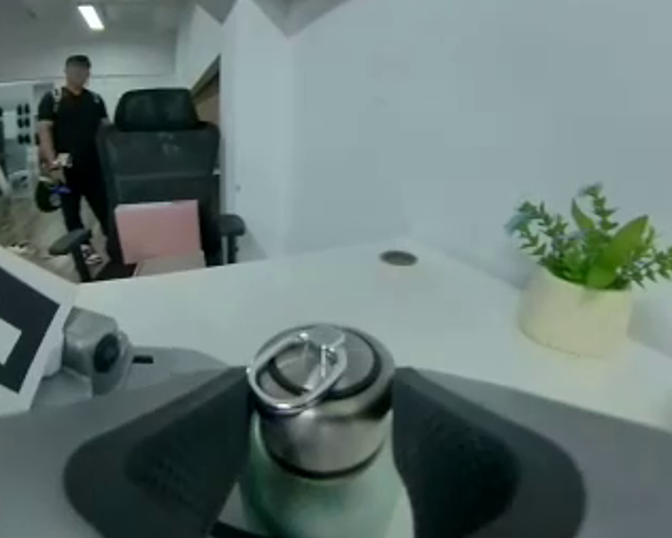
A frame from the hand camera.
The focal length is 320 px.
How far is the lid located at [317, 405] away from the point at [458, 483]? Reply in plain English.
approx 4.7 cm
In this picture, how far from the camera is the lid located at [317, 405]? Reply in plain English.
About 10.1 cm.
Camera-to-point at [458, 483] range? Reply in plain English.
I'd say 7.5 cm.
In three-dimensional space, how far apart are the point at [296, 3] and the point at [379, 400]? Reply in plain English.
My estimate is 127.5 cm.
